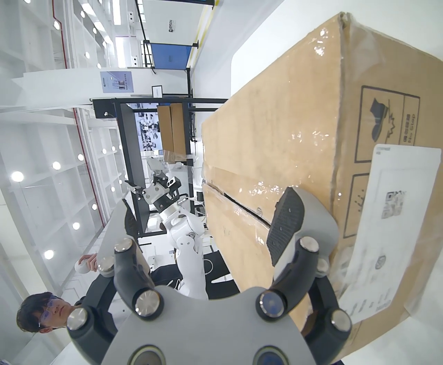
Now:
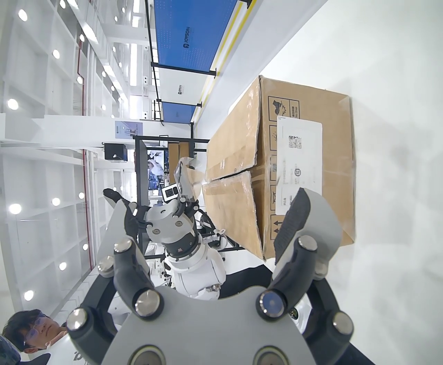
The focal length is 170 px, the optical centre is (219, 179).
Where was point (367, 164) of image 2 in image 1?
out of view
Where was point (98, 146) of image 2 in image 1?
[87, 104]
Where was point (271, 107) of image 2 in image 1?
[366, 121]
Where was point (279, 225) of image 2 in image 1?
hidden
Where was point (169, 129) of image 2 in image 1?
[162, 78]
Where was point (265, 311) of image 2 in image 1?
on the gripper
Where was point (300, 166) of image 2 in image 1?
[388, 249]
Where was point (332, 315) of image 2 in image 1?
on the gripper
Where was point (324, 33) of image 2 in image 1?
out of view
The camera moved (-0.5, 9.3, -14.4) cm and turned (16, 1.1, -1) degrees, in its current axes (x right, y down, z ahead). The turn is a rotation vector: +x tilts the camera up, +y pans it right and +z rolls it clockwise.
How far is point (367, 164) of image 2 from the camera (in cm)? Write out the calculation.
In image 1: out of view, so can't triangulate
Depth by eye ≈ 23.6 cm
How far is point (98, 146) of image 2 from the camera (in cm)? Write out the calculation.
In image 1: (87, 104)
Lens distortion: too large to triangulate
Depth by eye ≈ 341.9 cm
